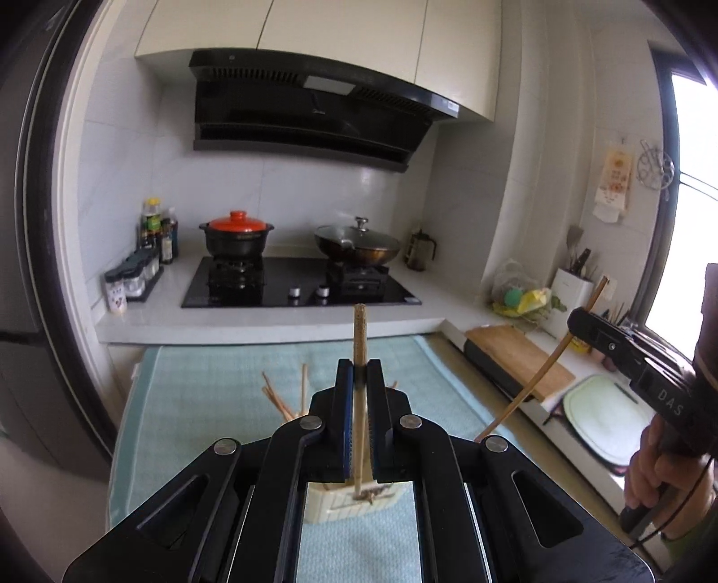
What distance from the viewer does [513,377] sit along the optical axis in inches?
23.17

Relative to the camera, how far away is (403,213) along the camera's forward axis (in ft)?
4.25

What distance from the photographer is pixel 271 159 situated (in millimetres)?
985

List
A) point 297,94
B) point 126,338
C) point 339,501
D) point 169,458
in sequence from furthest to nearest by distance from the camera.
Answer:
point 297,94, point 126,338, point 169,458, point 339,501

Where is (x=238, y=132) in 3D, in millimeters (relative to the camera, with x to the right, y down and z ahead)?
(-422, -590, 801)

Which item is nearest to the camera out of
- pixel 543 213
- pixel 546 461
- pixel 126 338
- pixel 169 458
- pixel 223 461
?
pixel 223 461

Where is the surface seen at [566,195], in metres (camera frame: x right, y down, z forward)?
(0.780, -0.378, 0.764)

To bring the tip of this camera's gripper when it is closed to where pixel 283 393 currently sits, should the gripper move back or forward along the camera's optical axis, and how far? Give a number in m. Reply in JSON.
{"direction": "forward", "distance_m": 0.404}

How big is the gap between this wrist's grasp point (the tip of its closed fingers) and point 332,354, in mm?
570

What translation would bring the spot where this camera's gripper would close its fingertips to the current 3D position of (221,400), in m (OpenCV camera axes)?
(-0.269, 0.172, 0.347)

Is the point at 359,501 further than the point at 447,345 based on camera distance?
No

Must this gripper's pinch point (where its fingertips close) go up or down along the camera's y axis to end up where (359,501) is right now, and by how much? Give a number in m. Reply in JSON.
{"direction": "down", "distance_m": 0.229}

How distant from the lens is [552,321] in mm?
861

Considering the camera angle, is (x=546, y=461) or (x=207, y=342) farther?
(x=207, y=342)

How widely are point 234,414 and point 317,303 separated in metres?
0.42

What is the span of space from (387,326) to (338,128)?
72.7cm

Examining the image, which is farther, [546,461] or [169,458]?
[546,461]

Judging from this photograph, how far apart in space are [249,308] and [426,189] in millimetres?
1023

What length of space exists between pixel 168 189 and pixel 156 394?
83.9 cm

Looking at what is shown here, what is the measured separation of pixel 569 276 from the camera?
79.1 centimetres

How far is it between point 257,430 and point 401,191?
1.17m

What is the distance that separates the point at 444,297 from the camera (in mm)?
1022

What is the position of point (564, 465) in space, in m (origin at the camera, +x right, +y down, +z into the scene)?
(0.468, 0.380, 0.402)

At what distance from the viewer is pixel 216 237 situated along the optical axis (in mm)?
749

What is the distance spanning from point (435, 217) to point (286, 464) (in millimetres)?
1293

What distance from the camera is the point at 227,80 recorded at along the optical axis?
0.60 m

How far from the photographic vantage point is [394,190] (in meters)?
1.23
